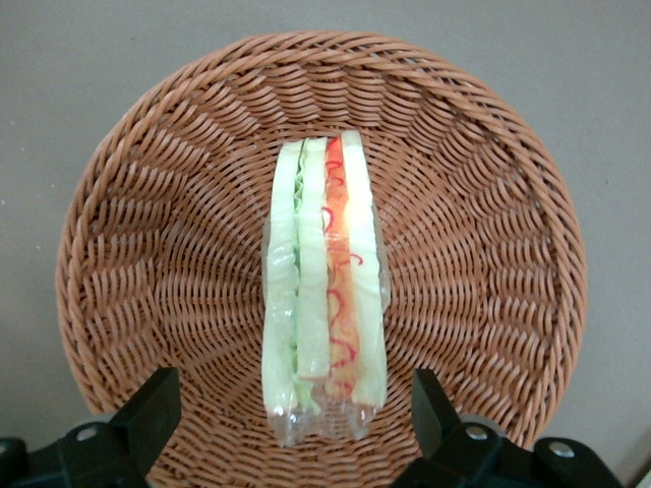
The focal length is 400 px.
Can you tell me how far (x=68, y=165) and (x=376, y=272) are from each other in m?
0.223

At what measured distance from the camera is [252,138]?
0.804 feet

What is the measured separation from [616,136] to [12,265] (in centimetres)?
41.7

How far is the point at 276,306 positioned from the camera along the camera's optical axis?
165mm

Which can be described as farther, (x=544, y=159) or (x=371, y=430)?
(x=371, y=430)

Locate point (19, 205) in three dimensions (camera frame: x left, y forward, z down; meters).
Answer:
(0.208, 0.265, -0.029)

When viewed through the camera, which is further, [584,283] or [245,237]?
[245,237]

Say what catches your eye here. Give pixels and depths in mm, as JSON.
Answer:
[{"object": "basket", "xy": [487, 263], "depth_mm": 256}, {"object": "sandwich", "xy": [322, 275], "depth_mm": 168}]

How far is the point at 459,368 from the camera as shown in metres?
0.266

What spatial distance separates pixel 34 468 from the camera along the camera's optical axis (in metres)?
0.100

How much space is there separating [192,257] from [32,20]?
178 millimetres

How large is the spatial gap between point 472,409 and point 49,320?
0.295 m

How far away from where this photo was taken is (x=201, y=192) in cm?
25.1

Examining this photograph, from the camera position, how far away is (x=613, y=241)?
0.269m

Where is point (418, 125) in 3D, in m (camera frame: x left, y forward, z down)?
(-0.052, 0.228, -0.072)

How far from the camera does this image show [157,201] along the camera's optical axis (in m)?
0.242

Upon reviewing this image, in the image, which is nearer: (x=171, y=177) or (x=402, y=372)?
(x=171, y=177)

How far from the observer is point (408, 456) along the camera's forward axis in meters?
0.259
